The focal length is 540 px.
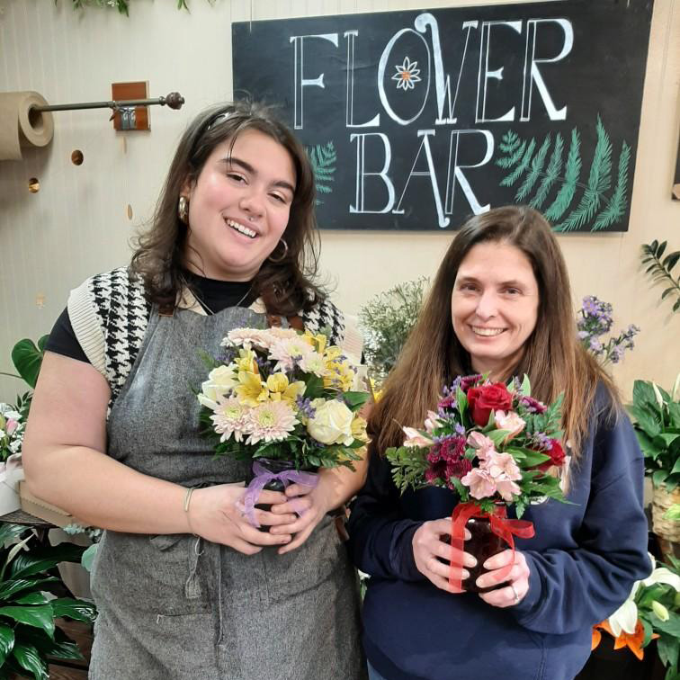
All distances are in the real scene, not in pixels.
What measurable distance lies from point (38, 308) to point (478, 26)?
2.45 metres

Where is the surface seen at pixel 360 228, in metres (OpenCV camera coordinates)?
(0.09, -0.48, 2.36)

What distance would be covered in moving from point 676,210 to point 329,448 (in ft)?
6.35

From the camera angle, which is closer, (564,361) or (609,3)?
(564,361)

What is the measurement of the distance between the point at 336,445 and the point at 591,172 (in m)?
1.78

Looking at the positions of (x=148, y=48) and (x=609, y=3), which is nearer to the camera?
(x=609, y=3)

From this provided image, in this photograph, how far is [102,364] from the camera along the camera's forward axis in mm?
968

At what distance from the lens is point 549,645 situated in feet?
3.22

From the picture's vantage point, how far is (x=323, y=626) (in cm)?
108

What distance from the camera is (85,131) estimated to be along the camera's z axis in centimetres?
254

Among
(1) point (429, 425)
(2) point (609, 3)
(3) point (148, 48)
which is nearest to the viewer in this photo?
(1) point (429, 425)

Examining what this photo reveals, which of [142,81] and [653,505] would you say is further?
[142,81]

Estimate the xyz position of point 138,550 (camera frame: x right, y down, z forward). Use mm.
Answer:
(-371, 386, 994)

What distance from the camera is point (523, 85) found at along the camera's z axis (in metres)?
2.10

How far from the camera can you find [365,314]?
2336 millimetres

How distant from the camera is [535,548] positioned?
3.36ft

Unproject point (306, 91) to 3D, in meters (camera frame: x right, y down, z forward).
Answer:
(-0.14, -1.05, 2.28)

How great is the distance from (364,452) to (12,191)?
2494 mm

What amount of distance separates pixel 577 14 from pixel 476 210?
2.56 feet

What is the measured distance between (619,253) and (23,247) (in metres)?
2.80

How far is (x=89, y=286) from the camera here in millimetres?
1004

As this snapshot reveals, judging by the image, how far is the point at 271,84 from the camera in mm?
2309

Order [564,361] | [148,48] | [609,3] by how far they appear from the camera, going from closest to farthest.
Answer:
[564,361]
[609,3]
[148,48]
